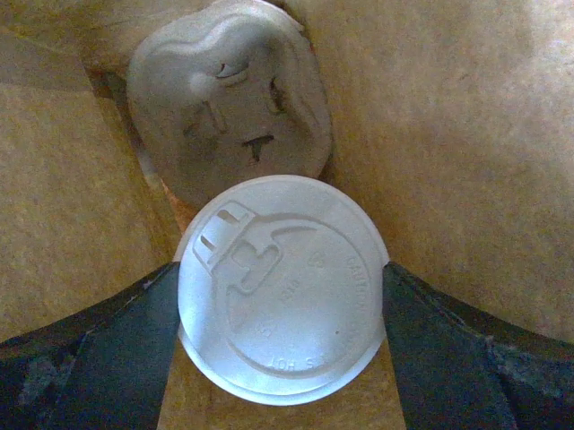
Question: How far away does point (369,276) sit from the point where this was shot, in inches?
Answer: Roughly 5 inches.

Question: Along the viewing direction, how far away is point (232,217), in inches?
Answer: Roughly 5 inches.

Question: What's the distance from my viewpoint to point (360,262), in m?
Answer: Roughly 0.13 metres.

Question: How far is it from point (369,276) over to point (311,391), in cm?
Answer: Roughly 4 centimetres.

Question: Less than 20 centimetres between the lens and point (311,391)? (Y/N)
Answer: Y.

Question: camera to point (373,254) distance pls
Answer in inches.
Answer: Roughly 5 inches.

